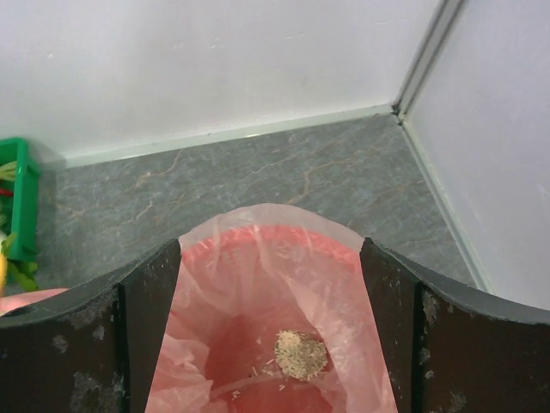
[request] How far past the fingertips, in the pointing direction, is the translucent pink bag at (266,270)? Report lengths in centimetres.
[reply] 8.2 centimetres more.
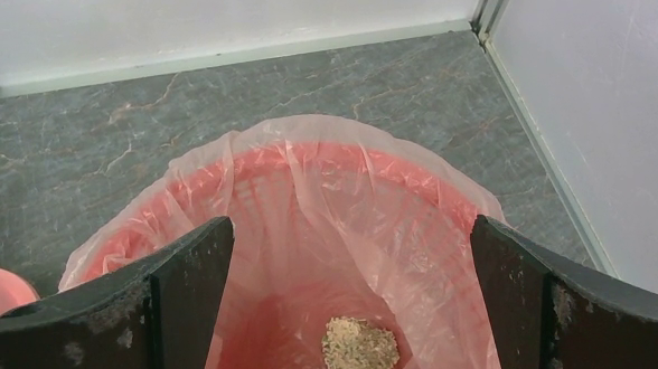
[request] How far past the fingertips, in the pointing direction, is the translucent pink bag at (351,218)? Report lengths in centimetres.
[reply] 7.3 centimetres more.
